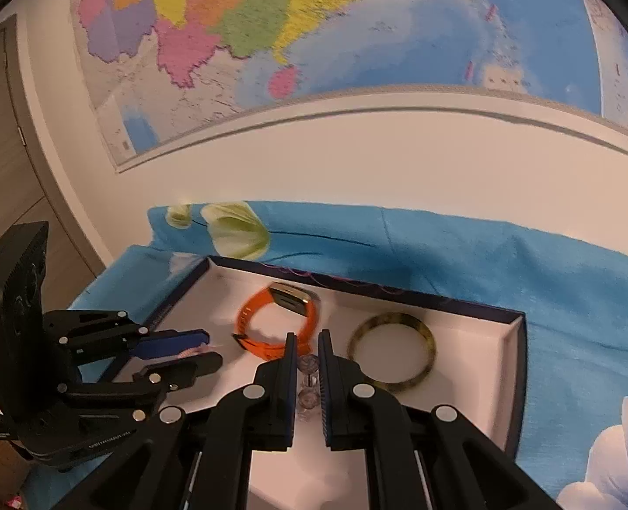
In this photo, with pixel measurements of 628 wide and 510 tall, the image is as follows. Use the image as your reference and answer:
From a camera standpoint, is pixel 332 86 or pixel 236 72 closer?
pixel 332 86

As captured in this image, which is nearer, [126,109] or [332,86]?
[332,86]

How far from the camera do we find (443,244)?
21.1 cm

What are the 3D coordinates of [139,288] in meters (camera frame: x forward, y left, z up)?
(0.317, 0.244, -0.043)

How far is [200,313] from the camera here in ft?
0.812

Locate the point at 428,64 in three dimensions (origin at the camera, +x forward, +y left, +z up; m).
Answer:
(0.148, -0.085, 0.142)

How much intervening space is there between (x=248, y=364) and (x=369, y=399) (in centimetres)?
14.5

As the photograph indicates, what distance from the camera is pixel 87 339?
12.4 cm

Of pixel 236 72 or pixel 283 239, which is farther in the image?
pixel 283 239

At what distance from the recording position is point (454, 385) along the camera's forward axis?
14.1 centimetres

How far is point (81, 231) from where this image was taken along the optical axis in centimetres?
91.6

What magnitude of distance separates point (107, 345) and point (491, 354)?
0.869 ft

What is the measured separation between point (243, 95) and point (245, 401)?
0.902 ft

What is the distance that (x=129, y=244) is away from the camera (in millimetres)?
744

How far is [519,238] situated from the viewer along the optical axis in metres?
0.176

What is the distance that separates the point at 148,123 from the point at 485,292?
0.497 m

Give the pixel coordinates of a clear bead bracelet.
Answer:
[307,381]

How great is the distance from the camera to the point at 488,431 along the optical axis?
10.9 centimetres
